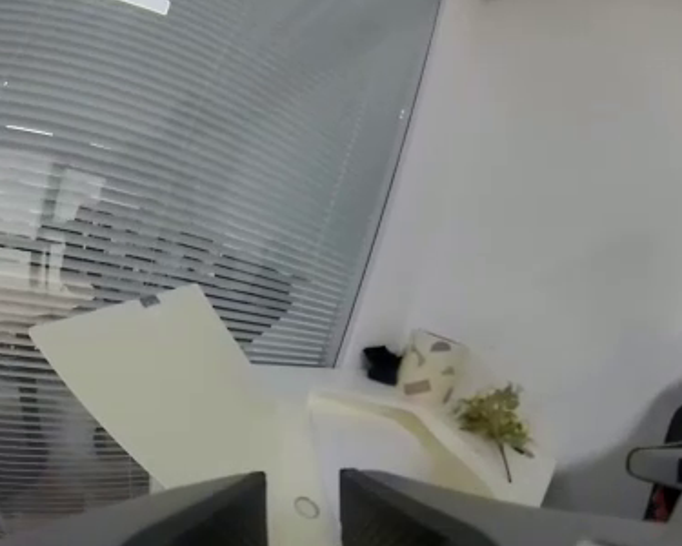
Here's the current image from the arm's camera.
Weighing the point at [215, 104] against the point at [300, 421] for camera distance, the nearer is the point at [300, 421].
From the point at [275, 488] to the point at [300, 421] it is 6 in.
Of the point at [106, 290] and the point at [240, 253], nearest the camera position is the point at [106, 290].
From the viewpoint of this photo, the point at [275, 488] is 9 in away.
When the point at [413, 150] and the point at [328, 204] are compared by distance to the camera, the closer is the point at [328, 204].
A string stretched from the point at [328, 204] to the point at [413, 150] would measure 14 in.
